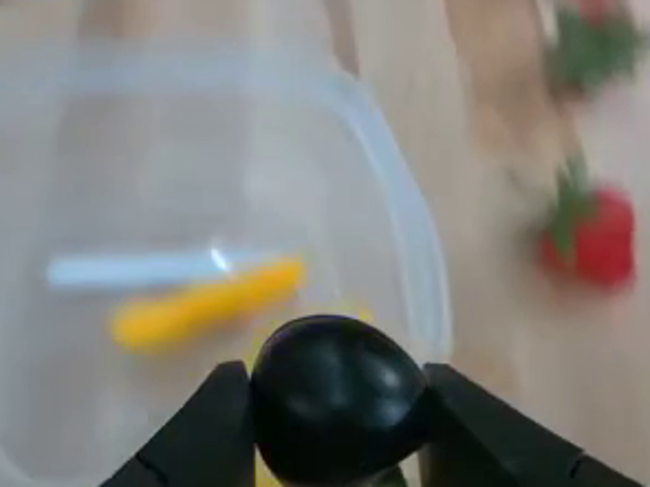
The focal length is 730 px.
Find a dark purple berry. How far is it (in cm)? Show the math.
Position in the image: (338, 404)
Opposite edges: (266, 342), (395, 471)
Apparent span = √((395 - 266)² + (471 - 342)²) = 182 px
True span ≈ 2.5 cm
Depth = focal length · true span / apparent span = 730 · 2.5 / 182 = 10.0 cm
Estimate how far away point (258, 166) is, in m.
0.27
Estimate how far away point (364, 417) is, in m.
0.09
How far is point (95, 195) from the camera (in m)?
0.27
